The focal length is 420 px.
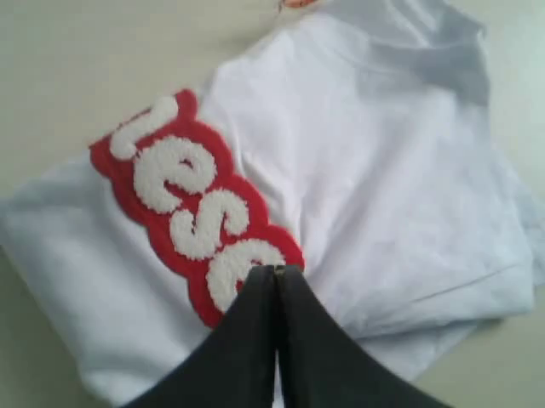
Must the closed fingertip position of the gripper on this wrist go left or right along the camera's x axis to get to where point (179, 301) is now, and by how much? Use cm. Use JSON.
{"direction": "left", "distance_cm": 5.4}

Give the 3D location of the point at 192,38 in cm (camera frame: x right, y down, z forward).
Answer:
(-6.1, -11.3, 32.4)

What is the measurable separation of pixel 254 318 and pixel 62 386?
0.223 m

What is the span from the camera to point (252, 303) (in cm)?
9.3

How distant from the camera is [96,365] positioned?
0.229 m

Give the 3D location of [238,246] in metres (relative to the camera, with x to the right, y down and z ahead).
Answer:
(-0.019, 0.036, 0.244)

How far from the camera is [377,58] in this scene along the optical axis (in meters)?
0.293

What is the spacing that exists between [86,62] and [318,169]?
189mm

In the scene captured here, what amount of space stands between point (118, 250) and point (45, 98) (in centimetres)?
13.6

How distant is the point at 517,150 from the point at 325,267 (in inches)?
7.32

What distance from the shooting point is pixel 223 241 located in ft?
0.805

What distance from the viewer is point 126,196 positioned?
0.235m

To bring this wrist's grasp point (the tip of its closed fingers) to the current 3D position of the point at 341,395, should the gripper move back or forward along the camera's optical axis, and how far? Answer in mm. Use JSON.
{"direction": "back", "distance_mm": 60}

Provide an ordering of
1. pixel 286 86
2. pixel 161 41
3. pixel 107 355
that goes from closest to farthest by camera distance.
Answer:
1. pixel 107 355
2. pixel 286 86
3. pixel 161 41

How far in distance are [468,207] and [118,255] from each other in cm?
22.2

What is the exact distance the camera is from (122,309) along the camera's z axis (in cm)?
23.5

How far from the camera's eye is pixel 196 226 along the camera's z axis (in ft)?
0.803

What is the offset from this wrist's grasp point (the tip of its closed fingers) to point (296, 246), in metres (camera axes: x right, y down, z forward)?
(0.013, 0.004, 0.126)

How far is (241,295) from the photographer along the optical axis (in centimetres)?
9.7

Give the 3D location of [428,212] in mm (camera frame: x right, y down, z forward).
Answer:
(102, 18, 272)

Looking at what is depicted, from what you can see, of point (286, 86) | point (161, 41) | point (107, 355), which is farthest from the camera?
point (161, 41)

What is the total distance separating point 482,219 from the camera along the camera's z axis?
10.90 inches

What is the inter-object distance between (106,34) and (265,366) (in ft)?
1.020

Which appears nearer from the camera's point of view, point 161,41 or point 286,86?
point 286,86

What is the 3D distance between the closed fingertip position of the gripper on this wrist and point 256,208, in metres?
0.132

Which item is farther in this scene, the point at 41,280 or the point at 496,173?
the point at 496,173

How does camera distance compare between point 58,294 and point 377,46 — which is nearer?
point 58,294
